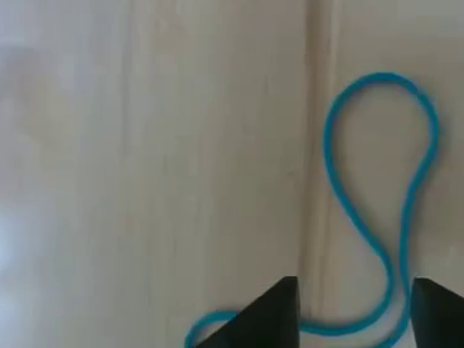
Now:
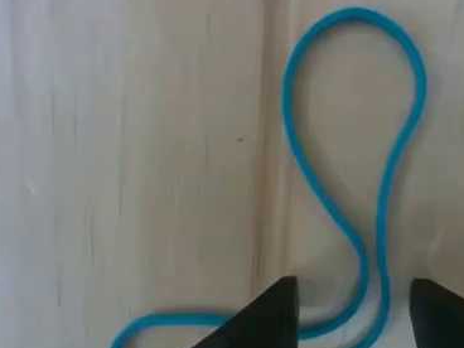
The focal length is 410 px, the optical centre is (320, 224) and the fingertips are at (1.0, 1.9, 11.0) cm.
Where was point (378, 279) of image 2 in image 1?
[401, 287]
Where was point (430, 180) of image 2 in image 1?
[445, 205]
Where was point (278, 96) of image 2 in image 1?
[320, 139]
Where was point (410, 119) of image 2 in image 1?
[427, 156]
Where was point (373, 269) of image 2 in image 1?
[397, 277]
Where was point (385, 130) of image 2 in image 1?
[406, 165]
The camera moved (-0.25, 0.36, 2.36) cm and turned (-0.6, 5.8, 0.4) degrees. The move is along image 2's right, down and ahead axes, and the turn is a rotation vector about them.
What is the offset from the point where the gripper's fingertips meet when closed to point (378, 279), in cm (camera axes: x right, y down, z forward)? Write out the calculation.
In image 1: (401, 287)
Lens distortion: small
With the camera's turn undone = (401, 287) rotated by (0.6, -5.8, -0.4) degrees = (359, 281)
Disparity in x = 359 - 378 = -19 px
Pixels from centre = 359 - 320 = 39 px
Depth = (focal length * move right - pixels from centre * move ahead) / disparity = (410 * (-0.25) - 39 * 2.36) / (-19) = (-102.5 - 92.04) / (-19) = -194.54 / (-19) = 10.2 cm
Right of the camera = (x - centre x) * depth / focal length = (378 - 320) * 10.2 / 410 = 1.4 cm
Down from the camera = (y - centre y) * depth / focal length = (279 - 224) * 10.2 / 410 = 1.4 cm
Offset = (right, down, depth) - fingertips = (1.4, 1.4, 10.2) - (1.0, 1.9, 11.0) = (0.4, -0.5, -0.8) cm
Between the fingers? yes
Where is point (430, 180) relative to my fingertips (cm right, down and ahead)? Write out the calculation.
In image 1: (445, 205)
Lens distortion: small
With the camera's turn undone = (445, 205) rotated by (0.6, -5.8, -0.4) degrees = (401, 201)
Disparity in x = 401 - 430 = -29 px
Pixels from centre = 401 - 320 = 81 px
Depth = (focal length * move right - pixels from centre * move ahead) / disparity = (410 * (-0.25) - 81 * 2.36) / (-29) = (-102.5 - 191.16) / (-29) = -293.66 / (-29) = 10.1 cm
Right of the camera = (x - centre x) * depth / focal length = (430 - 320) * 10.1 / 410 = 2.7 cm
Down from the camera = (y - centre y) * depth / focal length = (180 - 224) * 10.1 / 410 = -1.1 cm
Offset = (right, down, depth) - fingertips = (2.7, -1.1, 10.1) - (1.0, 1.9, 11.0) = (1.7, -3.0, -0.9) cm
Between the fingers? no
